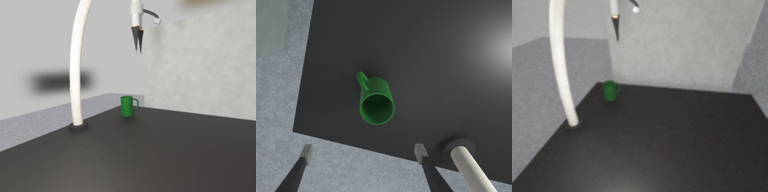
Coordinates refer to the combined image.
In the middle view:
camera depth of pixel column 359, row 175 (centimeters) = 172.8
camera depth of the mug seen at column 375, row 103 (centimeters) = 50.9
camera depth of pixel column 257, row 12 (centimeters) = 86.8
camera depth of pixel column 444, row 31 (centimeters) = 46.6
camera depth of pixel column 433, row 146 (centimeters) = 57.9
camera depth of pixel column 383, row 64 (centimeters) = 48.2
